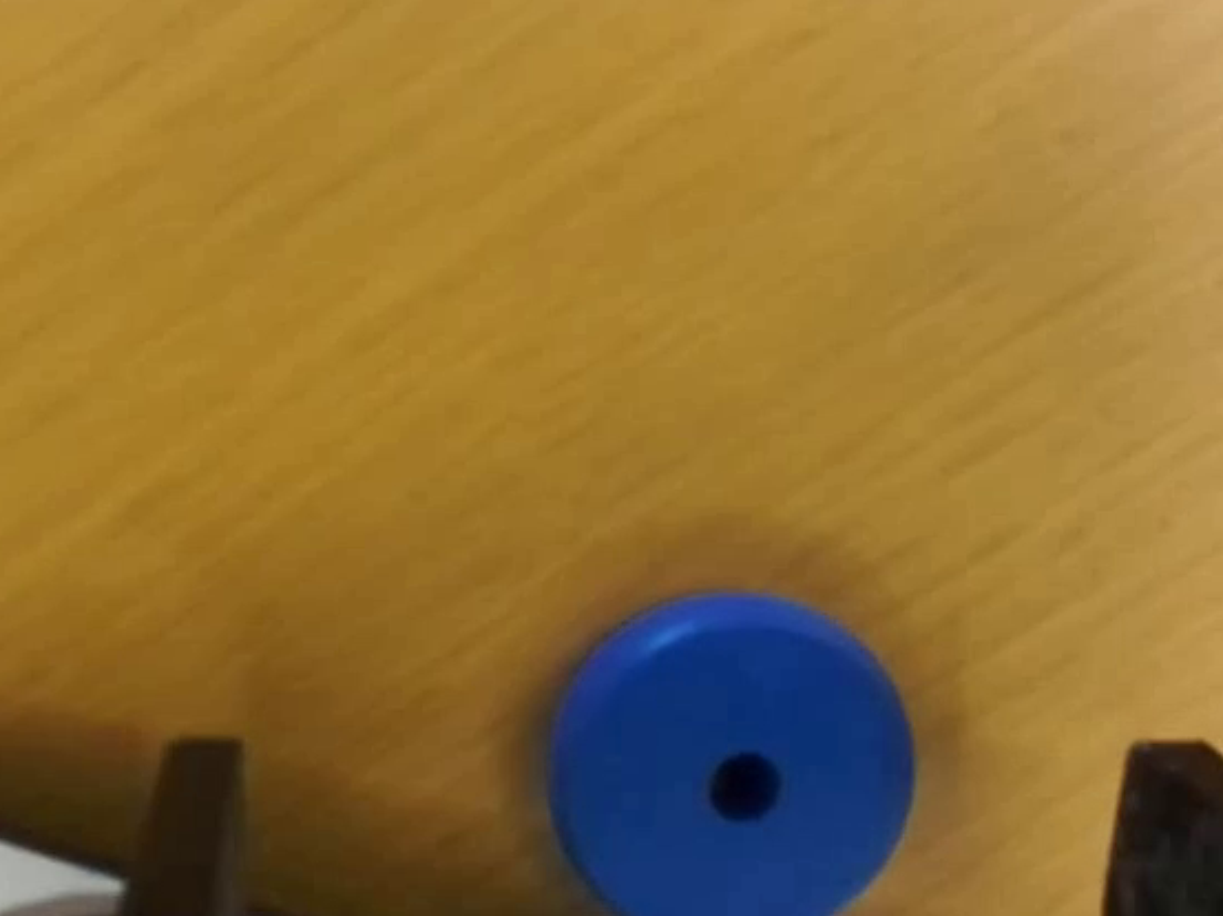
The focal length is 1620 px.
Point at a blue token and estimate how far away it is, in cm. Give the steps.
Pixel: (733, 742)
Edge pixels: (549, 771), (914, 771)
Size in pixels = 914 - 549 = 365 px
Actual size: about 3.7 cm
Depth = focal length * actual size / size in pixels = 1620 * 3.7 / 365 = 16.4 cm
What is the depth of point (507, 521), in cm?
16.8
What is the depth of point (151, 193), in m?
0.157
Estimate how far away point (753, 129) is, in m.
0.160
